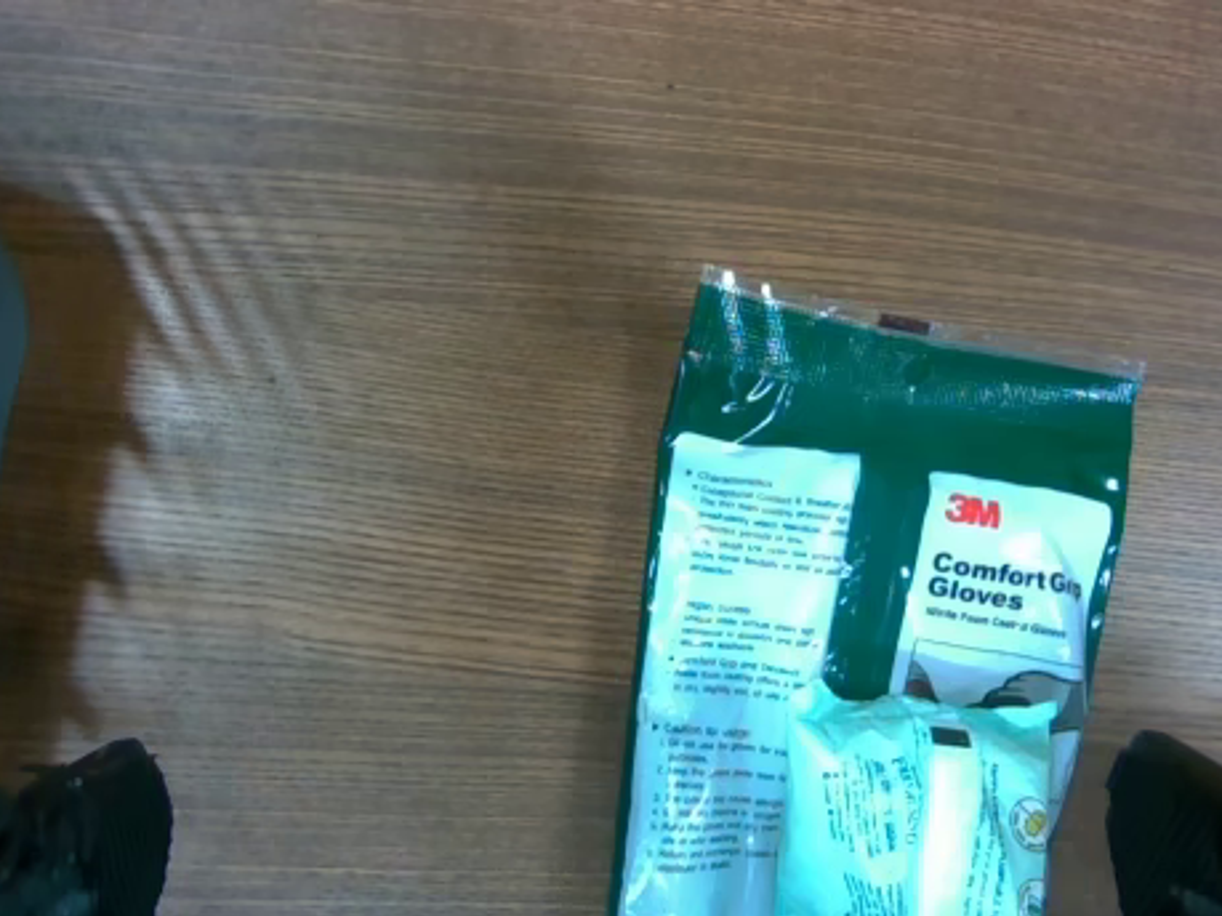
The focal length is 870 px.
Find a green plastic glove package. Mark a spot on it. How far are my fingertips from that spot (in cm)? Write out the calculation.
Where the fingertips would meet: pixel (653, 786), depth: about 9.5 cm
Green plastic glove package: pixel (898, 461), depth: about 23.5 cm
Forward = object depth - fingertip depth = 23.5 - 9.5 = 14.0 cm
Right of the fingertips: about 6.5 cm
Down from the fingertips: about -3.9 cm
Straight-line distance = sqrt(forward^2 + right^2 + down^2) = sqrt(14.0^2 + 6.5^2 + (-3.9)^2) = 15.9 cm
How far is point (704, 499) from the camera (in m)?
0.232
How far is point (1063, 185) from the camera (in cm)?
26.6
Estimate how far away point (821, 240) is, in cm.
25.6
